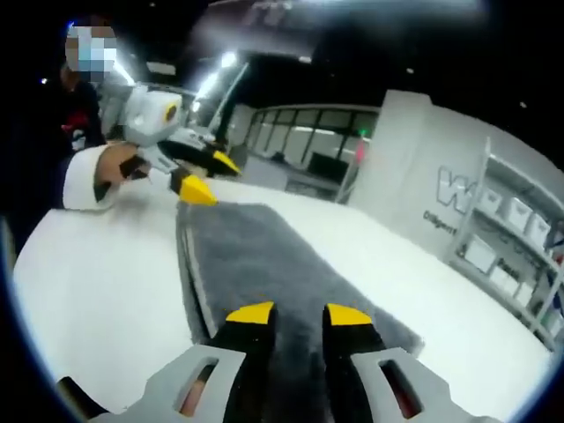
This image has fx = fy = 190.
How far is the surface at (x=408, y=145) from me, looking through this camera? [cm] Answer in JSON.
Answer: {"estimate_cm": 202.4}
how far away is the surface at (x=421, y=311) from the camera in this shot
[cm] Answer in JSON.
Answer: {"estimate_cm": 23.8}
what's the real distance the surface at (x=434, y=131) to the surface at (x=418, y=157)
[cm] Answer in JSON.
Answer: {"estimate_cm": 48.9}
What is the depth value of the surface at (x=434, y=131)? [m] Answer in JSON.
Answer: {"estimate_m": 1.859}
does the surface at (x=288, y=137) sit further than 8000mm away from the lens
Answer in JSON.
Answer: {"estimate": false}
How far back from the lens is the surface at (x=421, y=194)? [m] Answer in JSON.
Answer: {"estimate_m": 2.059}
